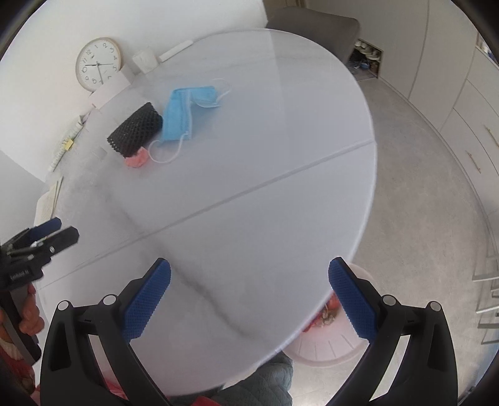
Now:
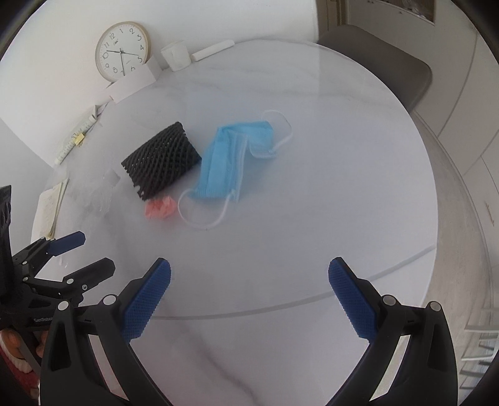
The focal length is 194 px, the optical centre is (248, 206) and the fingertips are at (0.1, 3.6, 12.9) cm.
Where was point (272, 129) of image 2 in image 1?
[214, 89]
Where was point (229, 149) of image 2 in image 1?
[180, 103]
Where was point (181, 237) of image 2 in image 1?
[151, 173]
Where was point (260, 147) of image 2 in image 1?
[206, 102]
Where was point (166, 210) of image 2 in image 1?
[141, 158]
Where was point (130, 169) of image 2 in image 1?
[114, 140]
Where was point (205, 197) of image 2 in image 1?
[167, 140]
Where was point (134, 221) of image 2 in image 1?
[118, 178]
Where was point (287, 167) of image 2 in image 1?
[227, 110]
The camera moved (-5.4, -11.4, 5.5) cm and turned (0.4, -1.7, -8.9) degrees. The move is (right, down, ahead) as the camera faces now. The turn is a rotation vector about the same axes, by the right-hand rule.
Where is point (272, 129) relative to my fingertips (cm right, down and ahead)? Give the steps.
Match in image 1: (214, 89)
Lens distortion: too large to triangulate
Estimated depth ≈ 25.9 cm
Right of the camera ≈ 3.4 cm
Down from the camera ≈ -10.9 cm
From the fingertips = (right, down, depth) − fingertips = (3.4, -10.9, 25.9) − (0.1, 3.6, 12.9) = (3.3, -14.5, 13.0) cm
If I closed now, would that point be between the fingertips? no
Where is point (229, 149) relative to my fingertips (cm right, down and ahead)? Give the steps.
Match in image 1: (180, 103)
Lens distortion: too large to triangulate
Estimated depth ≈ 21.7 cm
Right of the camera ≈ -2.2 cm
Down from the camera ≈ -6.6 cm
From the fingertips = (right, down, depth) − fingertips = (-2.2, -6.6, 21.7) − (0.1, 3.6, 12.9) = (-2.3, -10.2, 8.8) cm
If I closed now, would that point be between the fingertips? no
